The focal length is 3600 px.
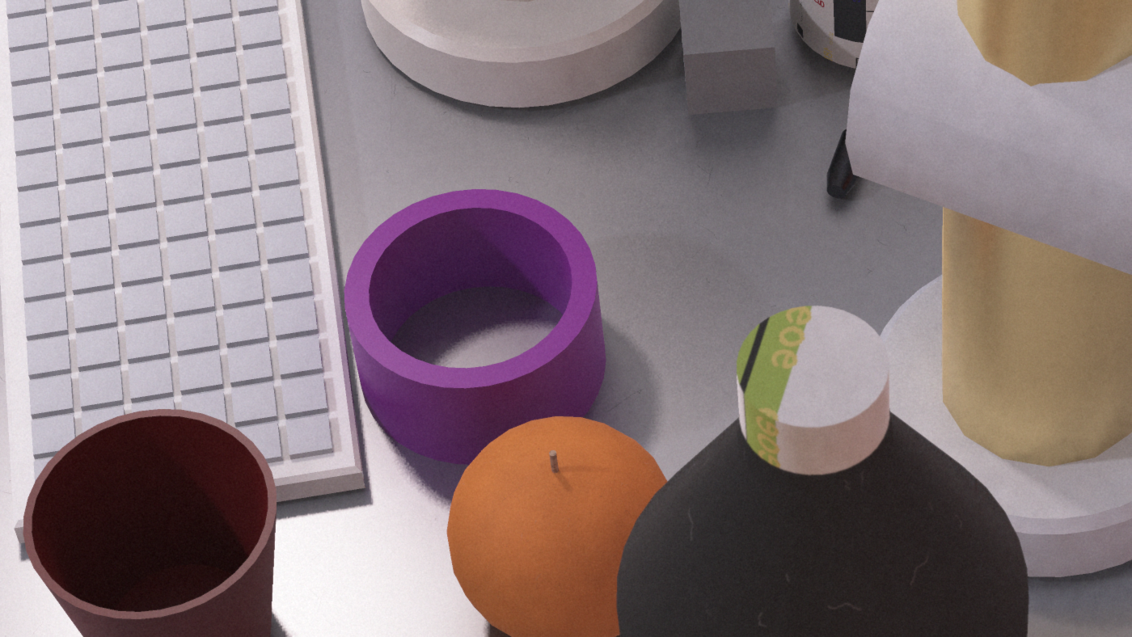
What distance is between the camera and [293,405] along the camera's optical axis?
53.09 inches

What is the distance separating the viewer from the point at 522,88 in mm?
1439

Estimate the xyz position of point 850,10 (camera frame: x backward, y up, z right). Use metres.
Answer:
(-1.418, 0.122, 0.112)

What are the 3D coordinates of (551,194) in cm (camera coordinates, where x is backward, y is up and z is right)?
(-142.4, 4.9, -0.6)

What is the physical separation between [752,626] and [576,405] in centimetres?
61.4

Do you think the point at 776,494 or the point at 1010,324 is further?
the point at 1010,324

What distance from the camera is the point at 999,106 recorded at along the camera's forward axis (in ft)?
3.74

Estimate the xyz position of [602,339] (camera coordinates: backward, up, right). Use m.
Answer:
(-1.358, -0.008, 0.014)

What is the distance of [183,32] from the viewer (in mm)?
1470

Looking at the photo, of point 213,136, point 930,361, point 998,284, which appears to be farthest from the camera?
point 213,136

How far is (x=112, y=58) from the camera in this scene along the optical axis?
146.5 centimetres

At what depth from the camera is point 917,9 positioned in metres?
1.15

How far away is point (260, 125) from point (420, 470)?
17.5 centimetres

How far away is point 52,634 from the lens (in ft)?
4.31

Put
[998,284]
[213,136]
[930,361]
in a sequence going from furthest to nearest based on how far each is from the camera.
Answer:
1. [213,136]
2. [930,361]
3. [998,284]

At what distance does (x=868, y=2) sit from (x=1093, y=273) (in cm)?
24.6

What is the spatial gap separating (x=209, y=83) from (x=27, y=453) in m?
0.19

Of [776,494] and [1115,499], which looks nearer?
[776,494]

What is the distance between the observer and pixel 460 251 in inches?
54.32

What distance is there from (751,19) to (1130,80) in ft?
1.05

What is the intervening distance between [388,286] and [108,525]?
0.484 feet

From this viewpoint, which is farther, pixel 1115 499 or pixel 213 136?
pixel 213 136

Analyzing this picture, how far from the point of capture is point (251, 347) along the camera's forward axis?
1.37m
